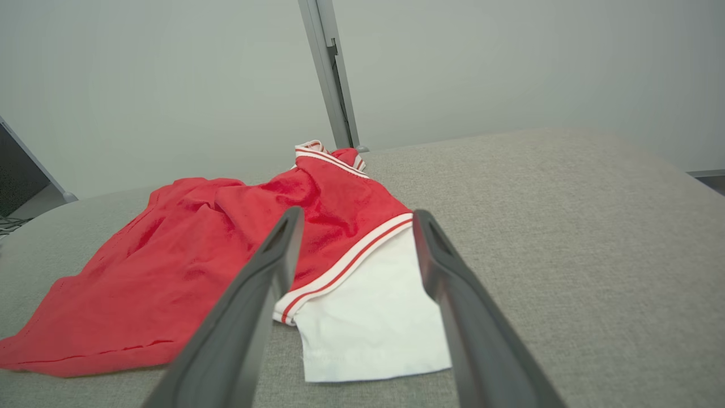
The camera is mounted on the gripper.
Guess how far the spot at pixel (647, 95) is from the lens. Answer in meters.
0.59 m.

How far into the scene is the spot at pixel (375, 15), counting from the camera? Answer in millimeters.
562 mm.

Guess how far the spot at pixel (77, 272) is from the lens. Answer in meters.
0.31 m.

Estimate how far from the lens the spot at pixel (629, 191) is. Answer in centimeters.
26 cm.

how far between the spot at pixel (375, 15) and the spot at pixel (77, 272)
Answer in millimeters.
639 mm.

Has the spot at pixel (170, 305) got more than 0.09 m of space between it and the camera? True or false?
True.

